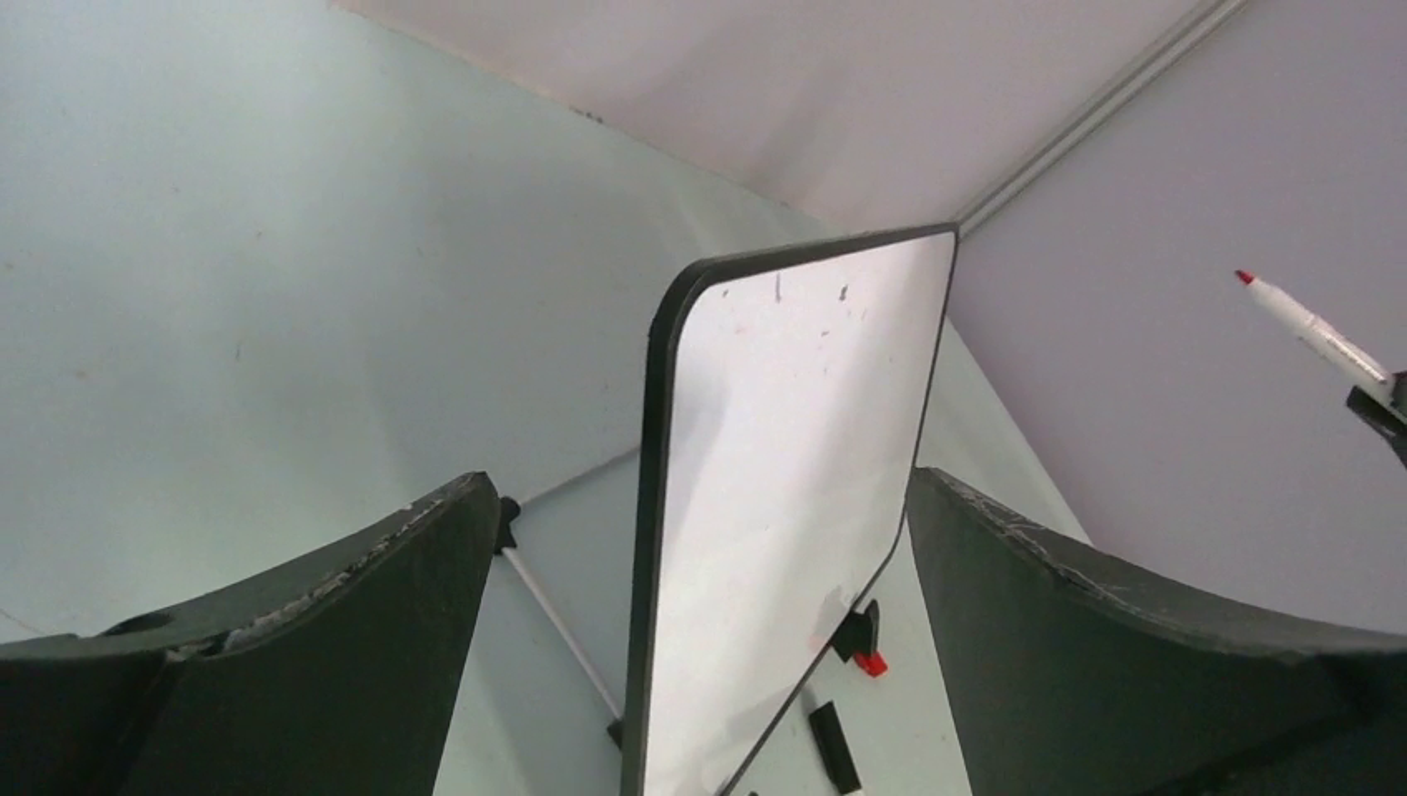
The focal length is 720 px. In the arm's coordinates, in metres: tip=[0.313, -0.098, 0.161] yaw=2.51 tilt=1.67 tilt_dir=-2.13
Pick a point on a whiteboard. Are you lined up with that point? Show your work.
Whiteboard: pixel (793, 332)
Going straight down, the gripper lands at: (412, 739)
Error right in the picture ~ 0.035 m
Error up in the picture ~ 0.080 m
Picture right, in the arm's axes = (cos(yaw), sin(yaw)) = (cos(2.51), sin(2.51)) = (-0.807, 0.590)
Picture up, in the arm's axes = (-sin(yaw), cos(yaw)) = (-0.590, -0.807)
Move = error right * picture right + error up * picture up = 0.035 * (-0.807, 0.590) + 0.080 * (-0.590, -0.807) = (-0.075, -0.044) m
Target = tip + move = (0.313, -0.098) + (-0.075, -0.044) = (0.238, -0.142) m
Distance to move = sqrt((-0.075)**2 + (-0.044)**2) = 0.087 m
Lined up (within 0.02 m)? 0.087 >= 0.02, so no
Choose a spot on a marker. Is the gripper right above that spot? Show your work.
Marker: pixel (1374, 380)
Going straight down, the gripper lands at: (412, 739)
Error right in the picture ~ 0.258 m
Error up in the picture ~ 0.115 m
Picture right, in the arm's axes = (cos(yaw), sin(yaw)) = (cos(2.51), sin(2.51)) = (-0.807, 0.590)
Picture up, in the arm's axes = (-sin(yaw), cos(yaw)) = (-0.590, -0.807)
Move = error right * picture right + error up * picture up = 0.258 * (-0.807, 0.590) + 0.115 * (-0.590, -0.807) = (-0.276, 0.059) m
Target = tip + move = (0.313, -0.098) + (-0.276, 0.059) = (0.037, -0.039) m
Distance to move = sqrt((-0.276)**2 + 0.059**2) = 0.282 m
Lined up (within 0.02 m)? 0.282 >= 0.02, so no
